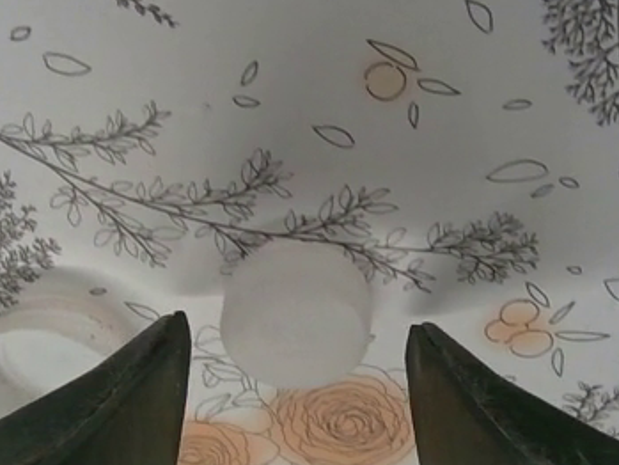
Looking through the camera, the white cap @ [295, 304] is about 0.140 m away.
Looking through the camera, the spot at [226, 260] is about 0.151 m away.
Looking through the camera, the spot at [20, 455] is about 0.074 m away.
Looking through the camera, the spot at [501, 43] is about 0.122 m away.
Looking through the camera, the spot at [458, 267] is about 0.149 m away.
